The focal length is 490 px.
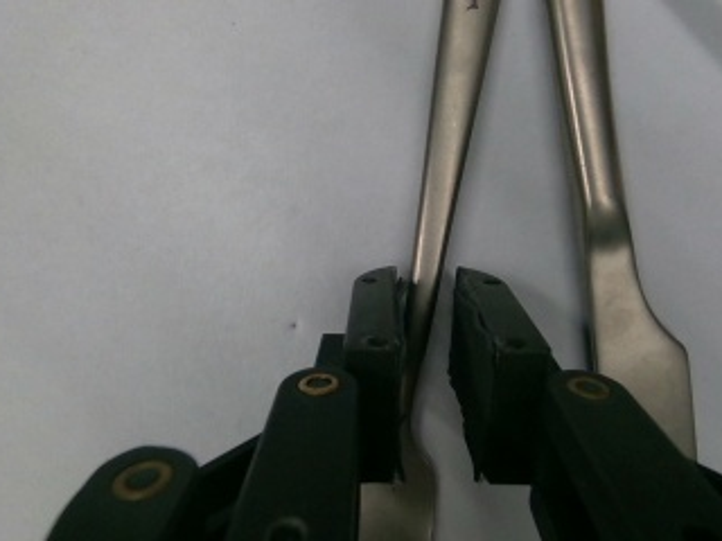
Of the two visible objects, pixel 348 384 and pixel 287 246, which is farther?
pixel 287 246

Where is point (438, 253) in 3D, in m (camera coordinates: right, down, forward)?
(0.016, -0.003, 0.098)

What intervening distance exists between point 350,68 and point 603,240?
6.6 centimetres

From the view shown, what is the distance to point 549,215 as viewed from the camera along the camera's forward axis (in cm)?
10.7

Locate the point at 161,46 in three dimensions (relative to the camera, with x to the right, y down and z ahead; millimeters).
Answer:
(-44, -49, 109)

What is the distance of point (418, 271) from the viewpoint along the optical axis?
0.301 ft

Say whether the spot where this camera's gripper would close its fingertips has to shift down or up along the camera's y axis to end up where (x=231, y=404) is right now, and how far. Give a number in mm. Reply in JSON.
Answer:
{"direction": "down", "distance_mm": 24}

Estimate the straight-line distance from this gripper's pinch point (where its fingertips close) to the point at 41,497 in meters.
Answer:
0.096

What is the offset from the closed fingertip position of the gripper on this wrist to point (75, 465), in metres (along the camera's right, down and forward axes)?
(-0.077, 0.038, 0.001)

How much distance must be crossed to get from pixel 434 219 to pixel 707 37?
7.3 cm

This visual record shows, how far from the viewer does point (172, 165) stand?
0.110 metres

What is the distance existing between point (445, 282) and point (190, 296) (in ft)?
0.187

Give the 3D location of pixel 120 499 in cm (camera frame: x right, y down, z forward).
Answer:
(-2.5, 2.4, 5.2)

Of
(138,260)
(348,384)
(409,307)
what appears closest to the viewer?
(348,384)

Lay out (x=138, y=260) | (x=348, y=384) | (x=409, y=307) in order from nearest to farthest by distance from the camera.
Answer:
(x=348, y=384)
(x=409, y=307)
(x=138, y=260)

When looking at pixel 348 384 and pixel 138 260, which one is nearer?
pixel 348 384

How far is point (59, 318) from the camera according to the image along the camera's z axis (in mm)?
112

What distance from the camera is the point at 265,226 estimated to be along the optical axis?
0.109 m

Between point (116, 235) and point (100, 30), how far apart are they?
0.045 m

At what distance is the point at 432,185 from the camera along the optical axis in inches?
4.20

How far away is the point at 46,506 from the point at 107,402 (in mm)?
28

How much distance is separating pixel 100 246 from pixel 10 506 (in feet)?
0.206

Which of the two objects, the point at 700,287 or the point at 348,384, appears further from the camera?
the point at 700,287

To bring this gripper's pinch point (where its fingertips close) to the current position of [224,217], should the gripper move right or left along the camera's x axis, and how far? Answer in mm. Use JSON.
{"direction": "left", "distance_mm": 43}

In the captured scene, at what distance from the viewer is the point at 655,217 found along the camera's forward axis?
10.6cm

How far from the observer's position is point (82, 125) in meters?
0.110

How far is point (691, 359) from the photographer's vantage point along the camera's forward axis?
0.352ft
